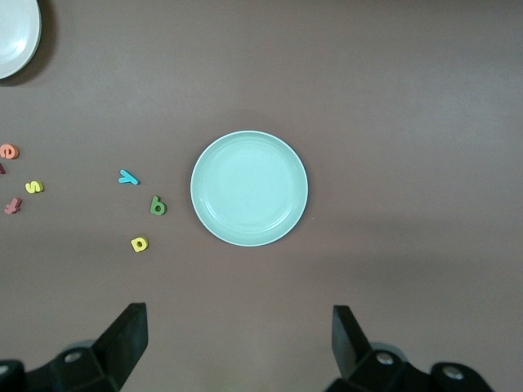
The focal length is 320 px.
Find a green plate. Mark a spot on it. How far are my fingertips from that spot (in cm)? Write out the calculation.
Where the fingertips would meet: at (242, 312), depth ≈ 16.4 cm
Green plate: at (249, 188), depth ≈ 55.7 cm
Ahead = object depth - fingertip depth = 55.7 - 16.4 = 39.3 cm
Right of the fingertips ≈ -1.4 cm
Down from the fingertips ≈ -7.6 cm
Total distance = sqrt(ahead^2 + right^2 + down^2) = sqrt(39.3^2 + (-1.4)^2 + (-7.6)^2) = 40.1 cm
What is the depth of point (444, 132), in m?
0.541
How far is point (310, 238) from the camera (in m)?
0.576
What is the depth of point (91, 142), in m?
0.549
